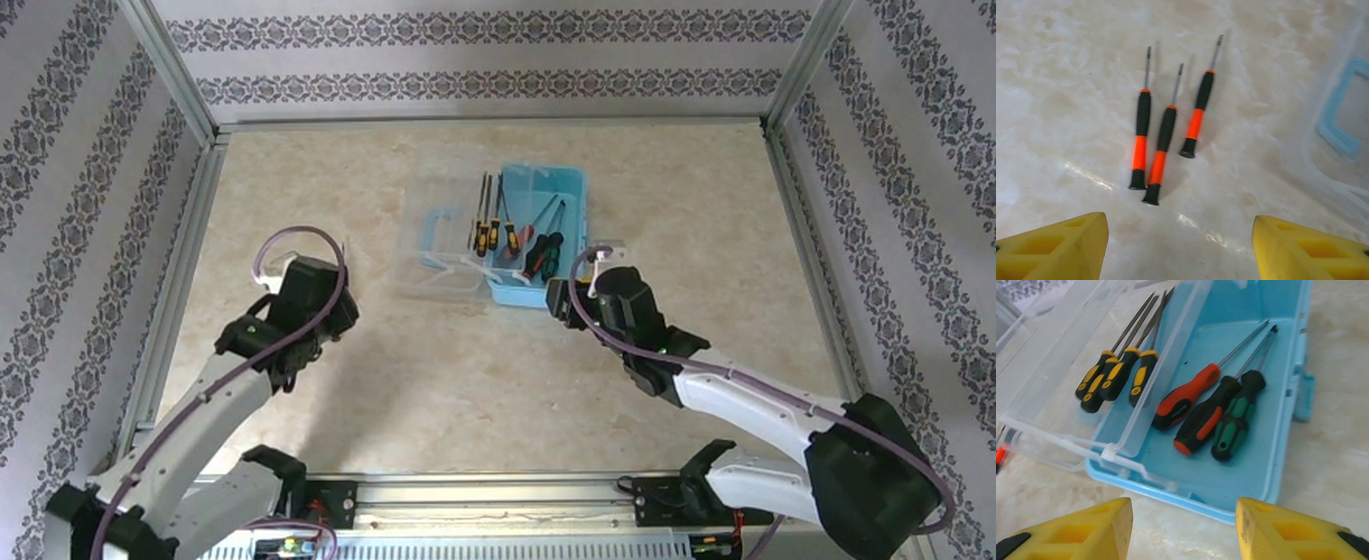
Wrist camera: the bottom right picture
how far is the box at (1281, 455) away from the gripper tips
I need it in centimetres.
7.8
